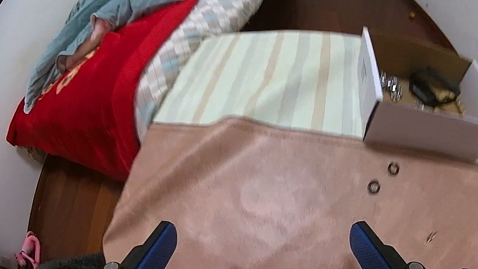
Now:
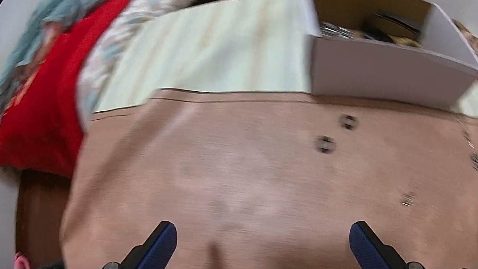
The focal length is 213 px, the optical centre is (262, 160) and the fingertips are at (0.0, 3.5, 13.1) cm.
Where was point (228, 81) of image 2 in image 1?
[294, 119]
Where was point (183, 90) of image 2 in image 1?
[253, 121]
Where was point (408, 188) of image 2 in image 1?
[433, 228]
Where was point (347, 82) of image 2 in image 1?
[396, 135]
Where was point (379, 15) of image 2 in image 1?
[426, 72]
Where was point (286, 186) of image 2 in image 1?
[338, 218]
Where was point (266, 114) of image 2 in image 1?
[327, 154]
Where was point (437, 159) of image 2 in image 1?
[458, 205]
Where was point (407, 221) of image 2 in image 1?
[428, 255]
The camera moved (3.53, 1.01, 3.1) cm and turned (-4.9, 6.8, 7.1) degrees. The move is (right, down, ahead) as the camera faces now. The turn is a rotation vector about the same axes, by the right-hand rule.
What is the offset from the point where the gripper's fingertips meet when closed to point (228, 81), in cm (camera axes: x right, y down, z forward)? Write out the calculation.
Match in image 1: (294, 119)
Lens distortion: too large to triangulate
Depth by eye ≈ 20.5 cm
Right of the camera ≈ -3.4 cm
Down from the camera ≈ -8.1 cm
From the fingertips = (right, down, depth) - fingertips = (-3.4, -8.1, 20.5) - (0.0, 3.5, 13.1) = (-3.4, -11.6, 7.4) cm
Would the fingertips close on that exact spot? no
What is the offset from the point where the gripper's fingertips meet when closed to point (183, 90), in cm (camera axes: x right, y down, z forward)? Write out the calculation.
Match in image 1: (253, 121)
Lens distortion: too large to triangulate
Depth by eye ≈ 19.8 cm
Right of the camera ≈ -8.0 cm
Down from the camera ≈ -7.1 cm
From the fingertips = (right, down, depth) - fingertips = (-8.0, -7.1, 19.8) - (0.0, 3.5, 13.1) = (-8.0, -10.6, 6.7) cm
Would the fingertips close on that exact spot? no
